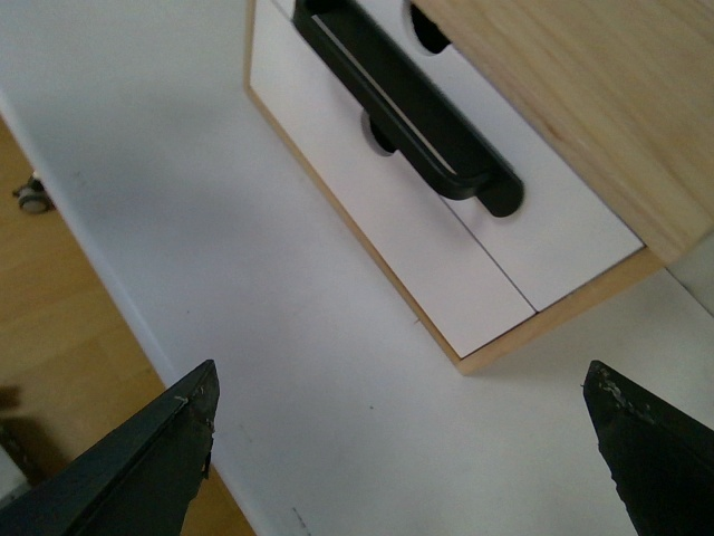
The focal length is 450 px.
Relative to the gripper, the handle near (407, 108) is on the right.
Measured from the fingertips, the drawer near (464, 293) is twenty-two centimetres away.
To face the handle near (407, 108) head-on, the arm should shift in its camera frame up.
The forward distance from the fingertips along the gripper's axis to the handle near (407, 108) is nineteen centimetres.
